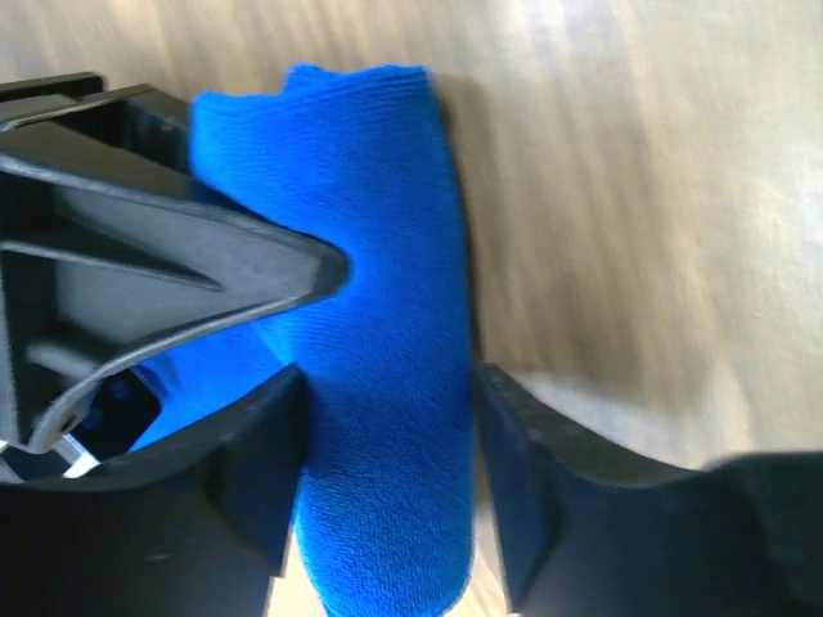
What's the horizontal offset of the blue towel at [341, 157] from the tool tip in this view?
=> left by 0.4 inches
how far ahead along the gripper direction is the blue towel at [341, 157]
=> 0.8 inches
